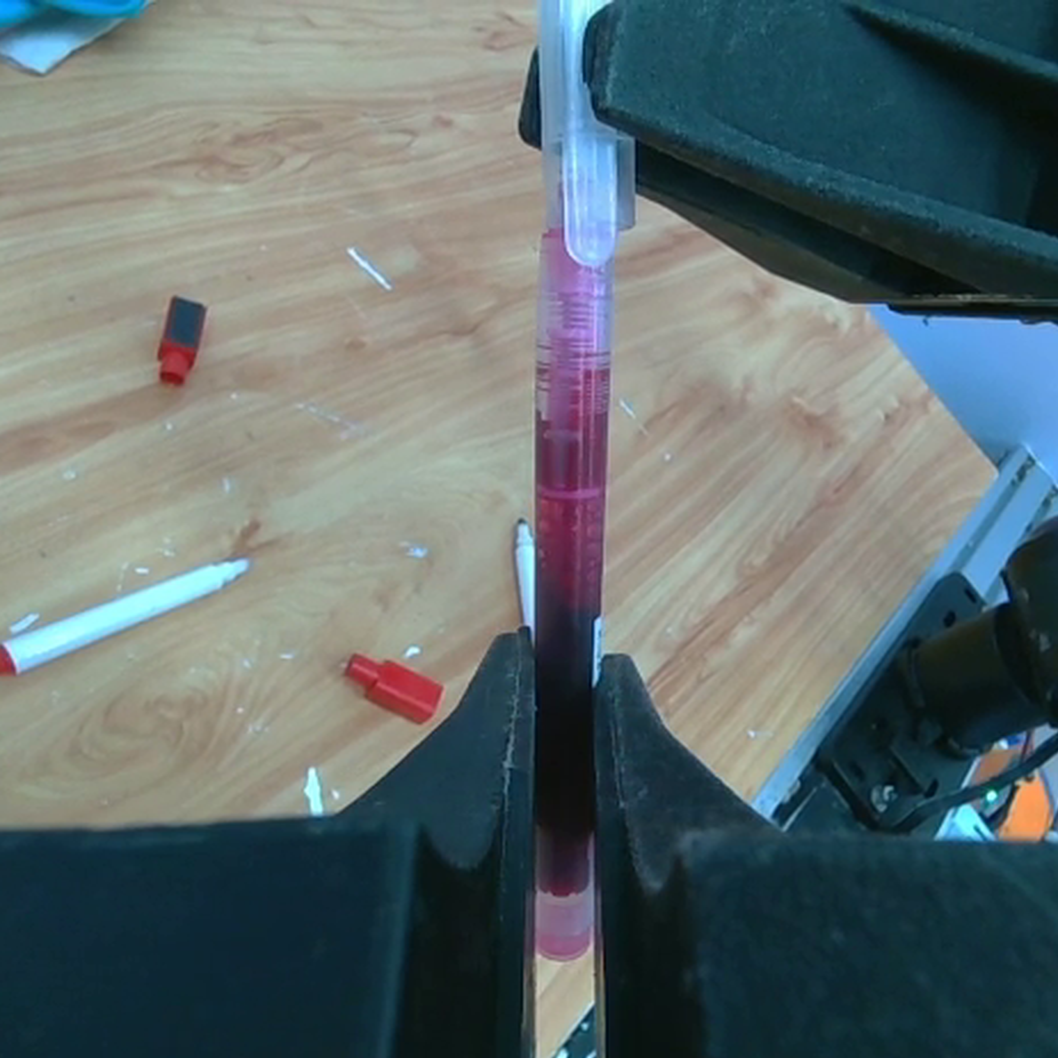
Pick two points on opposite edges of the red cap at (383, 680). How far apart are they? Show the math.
True size ≈ 3.4 cm
Edge pixels: (348, 663), (436, 707)
Apparent size = sqrt((436 - 348)^2 + (707 - 663)^2) = 98 px
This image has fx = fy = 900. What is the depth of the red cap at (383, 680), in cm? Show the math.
Distance from the camera = focal length * true size / apparent size = 900 * 3.4 / 98 = 31.2 cm
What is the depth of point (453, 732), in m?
0.103
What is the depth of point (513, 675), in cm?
12.3
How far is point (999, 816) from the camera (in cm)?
47.4
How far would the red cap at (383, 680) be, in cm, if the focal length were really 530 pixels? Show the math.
Distance from the camera = focal length * true size / apparent size = 530 * 3.4 / 98 = 18.4 cm
